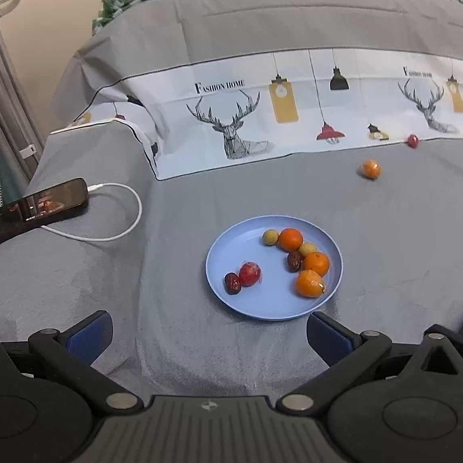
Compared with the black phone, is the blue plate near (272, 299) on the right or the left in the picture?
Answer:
Right
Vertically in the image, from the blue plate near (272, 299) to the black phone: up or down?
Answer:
Up
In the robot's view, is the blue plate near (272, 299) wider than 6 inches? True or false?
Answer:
True
